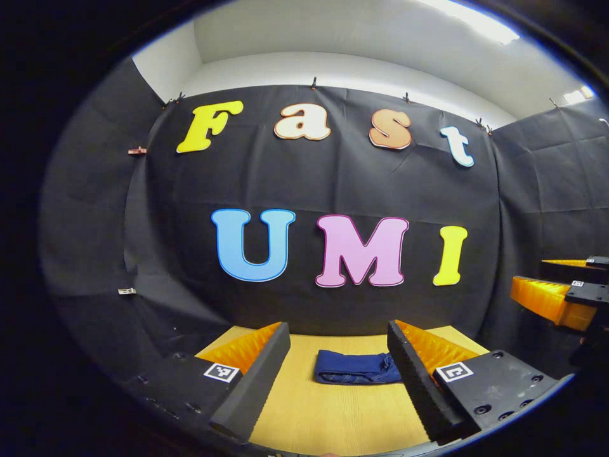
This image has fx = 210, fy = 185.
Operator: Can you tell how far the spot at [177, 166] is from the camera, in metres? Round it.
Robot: 0.75 m
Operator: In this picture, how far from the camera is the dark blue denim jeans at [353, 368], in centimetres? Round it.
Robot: 53 cm
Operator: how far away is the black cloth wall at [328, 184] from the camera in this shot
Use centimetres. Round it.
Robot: 74 cm
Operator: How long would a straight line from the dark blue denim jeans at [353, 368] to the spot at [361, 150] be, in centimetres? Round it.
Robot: 93 cm
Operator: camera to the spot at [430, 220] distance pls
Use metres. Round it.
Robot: 0.72 m
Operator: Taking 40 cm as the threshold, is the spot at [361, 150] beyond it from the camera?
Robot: Yes
